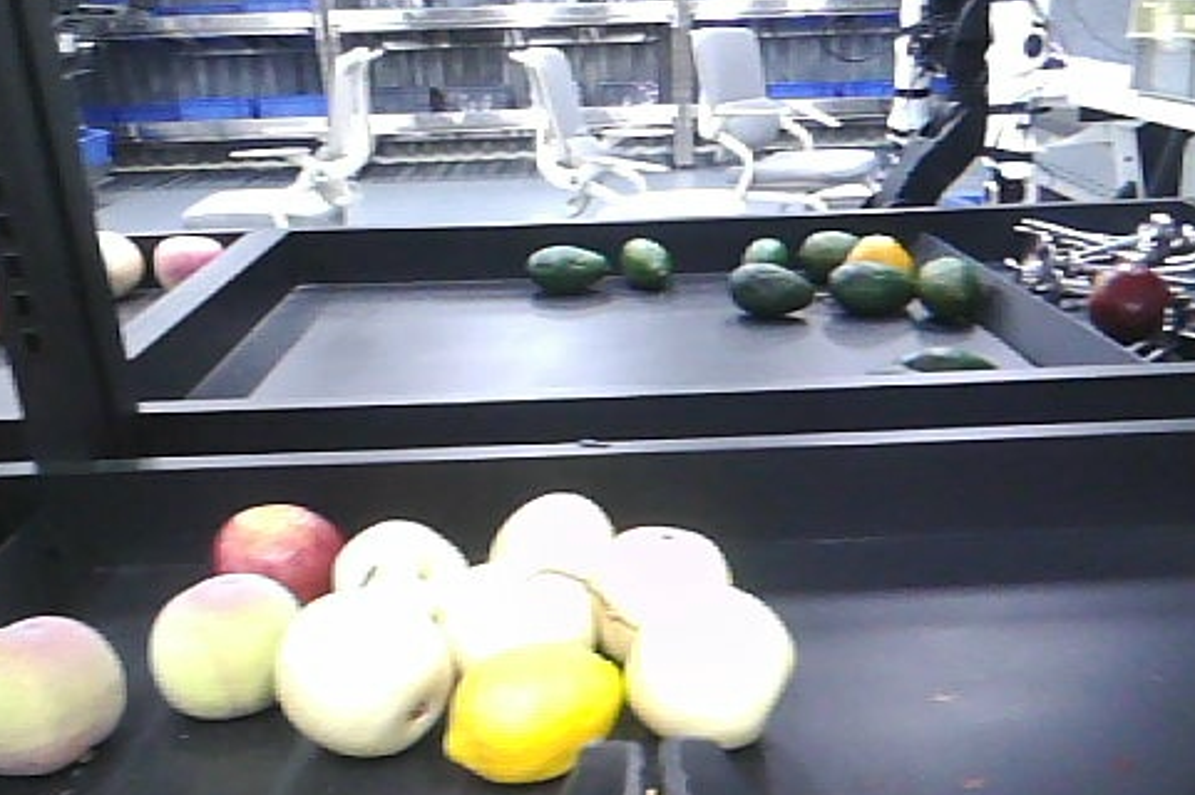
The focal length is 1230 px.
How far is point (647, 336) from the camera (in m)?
1.322
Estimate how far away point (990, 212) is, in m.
1.580
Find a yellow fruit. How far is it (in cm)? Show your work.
Pixel: (527, 706)
Endpoints: (448, 713), (619, 713)
Apparent size = 619 - 448 = 171 px
True size ≈ 8.3 cm
Distance from the camera = focal length · true size / apparent size = 1230 · 8.3 / 171 = 59.7 cm
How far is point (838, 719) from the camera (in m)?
0.644
